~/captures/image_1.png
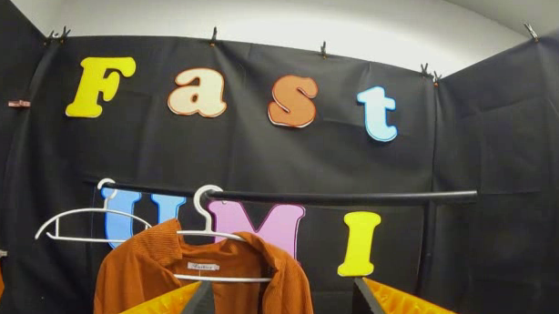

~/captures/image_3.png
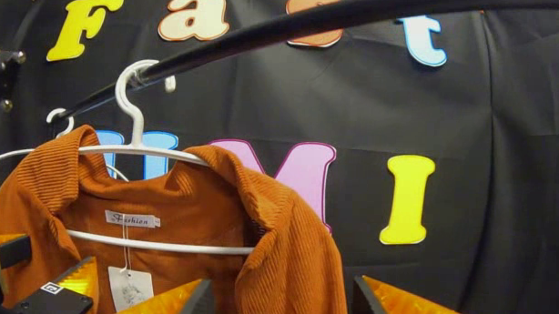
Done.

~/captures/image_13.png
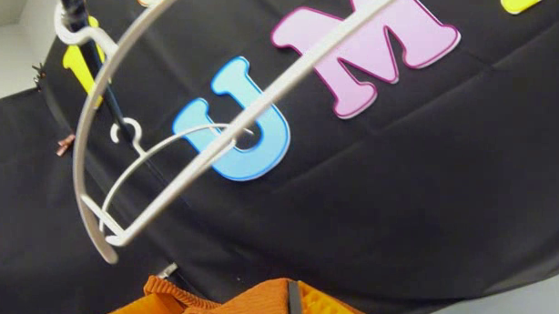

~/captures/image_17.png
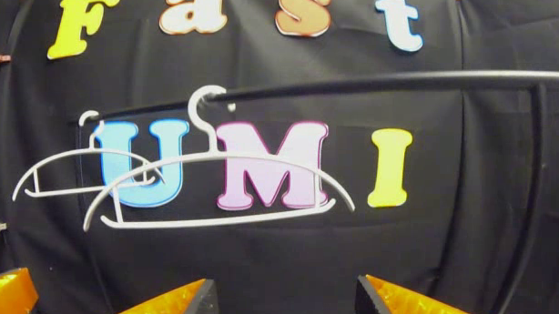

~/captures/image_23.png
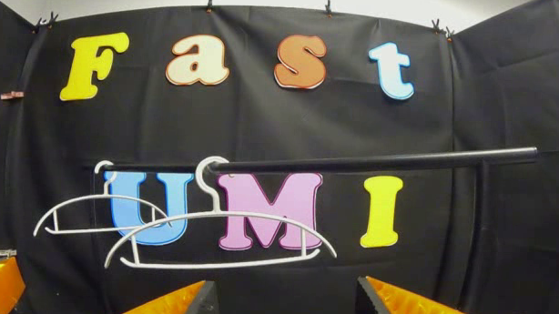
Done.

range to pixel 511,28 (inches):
32.8
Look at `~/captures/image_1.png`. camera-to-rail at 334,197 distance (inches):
14.8
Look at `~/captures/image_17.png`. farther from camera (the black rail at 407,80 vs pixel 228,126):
pixel 228,126
